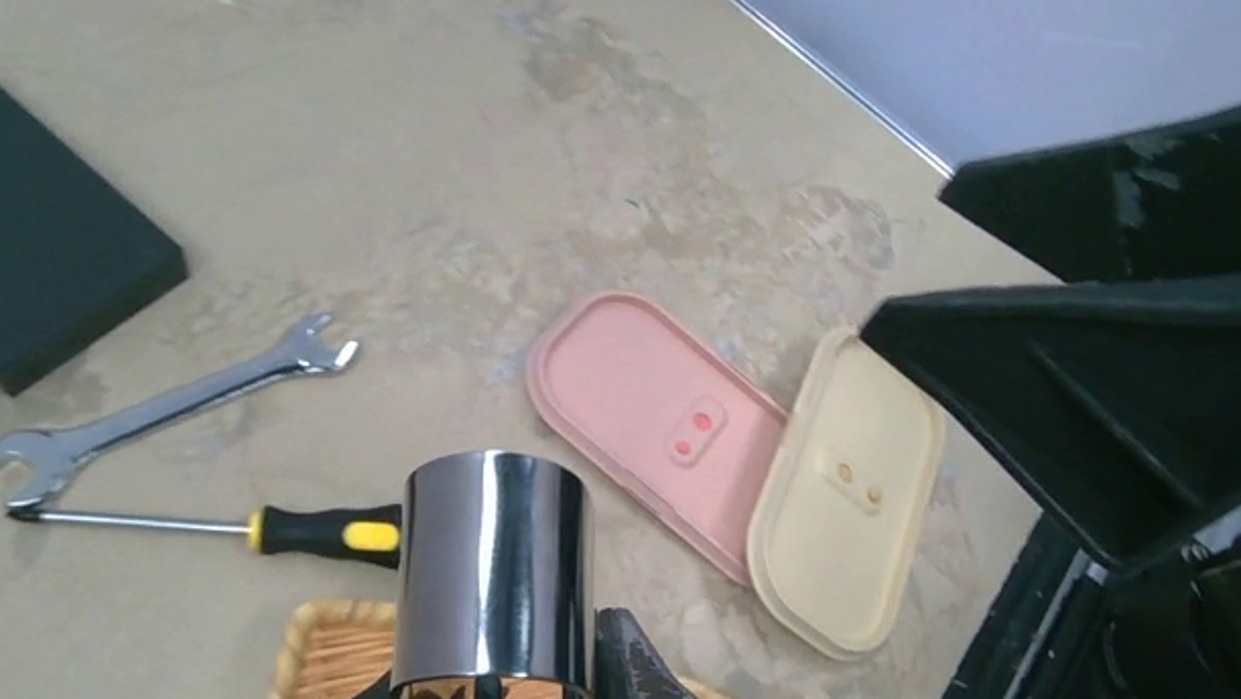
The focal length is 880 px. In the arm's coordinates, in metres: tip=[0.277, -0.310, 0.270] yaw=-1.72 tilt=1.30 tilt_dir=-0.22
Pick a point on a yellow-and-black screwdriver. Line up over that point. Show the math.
Yellow-and-black screwdriver: pixel (342, 533)
Spot straight below the gripper: (539, 622)
Offset right in the picture ≈ -0.045 m
Offset up in the picture ≈ 0.102 m
Picture right, in the arm's axes = (cos(yaw), sin(yaw)) = (cos(-1.72), sin(-1.72)) = (-0.149, -0.989)
Picture up, in the arm's axes = (-sin(yaw), cos(yaw)) = (0.989, -0.149)
Move = offset right × picture right + offset up × picture up = -0.045 × (-0.149, -0.989) + 0.102 × (0.989, -0.149) = (0.108, 0.029) m
Target = tip + move = (0.277, -0.310) + (0.108, 0.029) = (0.385, -0.281) m
Length of the move = √(0.108² + 0.029²) = 0.112 m
Lined up before the move (within 0.02 m)? 0.112 ≥ 0.02, so no
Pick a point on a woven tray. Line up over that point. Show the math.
Woven tray: pixel (336, 653)
Spot straight below the gripper: (539, 622)
Offset right in the picture ≈ -0.041 m
Offset up in the picture ≈ 0.048 m, ignoring height (the point only appears below the landing spot because of the viewpoint)
Picture right, in the arm's axes = (cos(yaw), sin(yaw)) = (cos(-1.72), sin(-1.72)) = (-0.149, -0.989)
Picture up, in the arm's axes = (-sin(yaw), cos(yaw)) = (0.989, -0.149)
Move = offset right × picture right + offset up × picture up = -0.041 × (-0.149, -0.989) + 0.048 × (0.989, -0.149) = (0.054, 0.033) m
Target = tip + move = (0.277, -0.310) + (0.054, 0.033) = (0.331, -0.277) m
Length of the move = √(0.054² + 0.033²) = 0.063 m
Lined up before the move (within 0.02 m)? 0.063 ≥ 0.02, so no
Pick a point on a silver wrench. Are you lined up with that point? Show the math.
Silver wrench: pixel (55, 452)
Spot straight below the gripper: (539, 622)
Offset right in the picture ≈ -0.170 m
Offset up in the picture ≈ 0.132 m
Picture right, in the arm's axes = (cos(yaw), sin(yaw)) = (cos(-1.72), sin(-1.72)) = (-0.149, -0.989)
Picture up, in the arm's axes = (-sin(yaw), cos(yaw)) = (0.989, -0.149)
Move = offset right × picture right + offset up × picture up = -0.170 × (-0.149, -0.989) + 0.132 × (0.989, -0.149) = (0.156, 0.148) m
Target = tip + move = (0.277, -0.310) + (0.156, 0.148) = (0.433, -0.162) m
Length of the move = √(0.156² + 0.148²) = 0.215 m
Lined up (within 0.02 m)? 0.215 ≥ 0.02, so no
